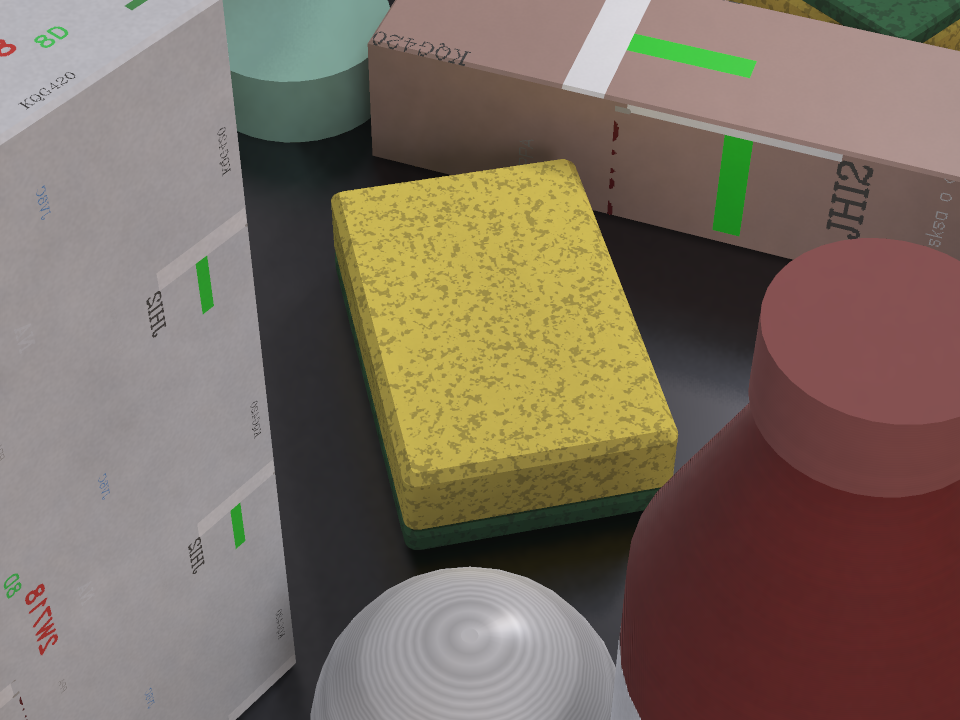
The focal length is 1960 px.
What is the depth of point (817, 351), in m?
0.226
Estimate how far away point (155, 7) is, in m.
0.269
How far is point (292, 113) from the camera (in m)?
0.493
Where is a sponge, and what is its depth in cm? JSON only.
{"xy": [499, 354], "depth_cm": 41.8}
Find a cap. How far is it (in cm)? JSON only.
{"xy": [300, 65], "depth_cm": 49.0}
